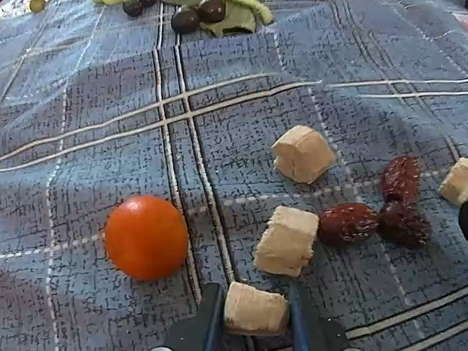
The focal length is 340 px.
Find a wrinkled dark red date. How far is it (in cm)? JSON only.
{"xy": [353, 222], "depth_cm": 13.3}
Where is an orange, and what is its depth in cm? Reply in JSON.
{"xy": [146, 232], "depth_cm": 11.9}
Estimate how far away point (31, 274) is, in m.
0.132
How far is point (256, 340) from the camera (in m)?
0.120
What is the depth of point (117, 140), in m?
0.177
